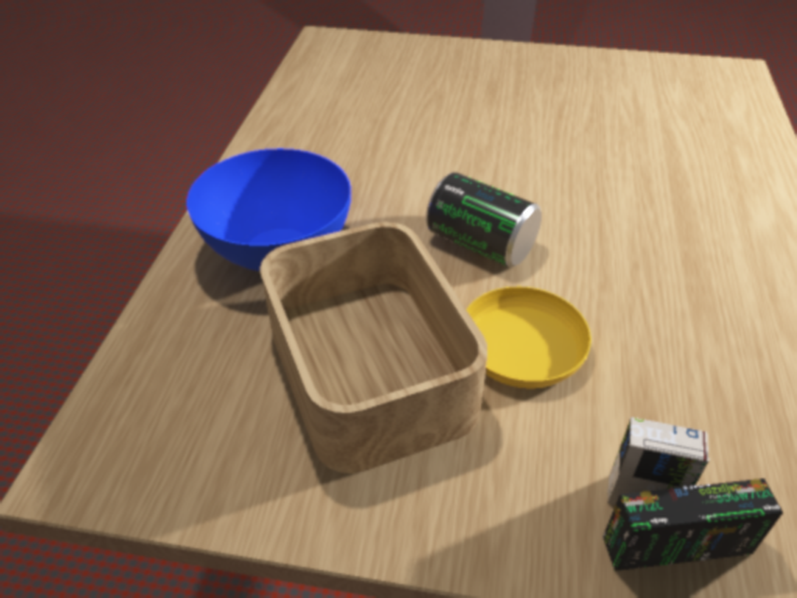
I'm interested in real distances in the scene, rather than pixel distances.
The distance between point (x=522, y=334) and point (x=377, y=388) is 16.1 centimetres.
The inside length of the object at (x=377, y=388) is 19.8 centimetres.
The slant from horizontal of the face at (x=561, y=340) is 0°.
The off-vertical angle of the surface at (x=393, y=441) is 0°.
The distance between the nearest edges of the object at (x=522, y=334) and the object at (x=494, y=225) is 3.6 centimetres.
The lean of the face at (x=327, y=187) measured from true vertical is 25°.
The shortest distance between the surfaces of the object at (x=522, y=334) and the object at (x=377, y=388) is 0.9 centimetres.
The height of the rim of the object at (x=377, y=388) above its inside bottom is 7.8 centimetres.
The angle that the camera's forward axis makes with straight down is 46°.
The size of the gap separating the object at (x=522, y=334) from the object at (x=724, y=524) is 14.2 centimetres.
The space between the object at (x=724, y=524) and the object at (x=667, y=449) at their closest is 0.7 centimetres.
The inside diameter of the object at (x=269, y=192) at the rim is 16.8 centimetres.
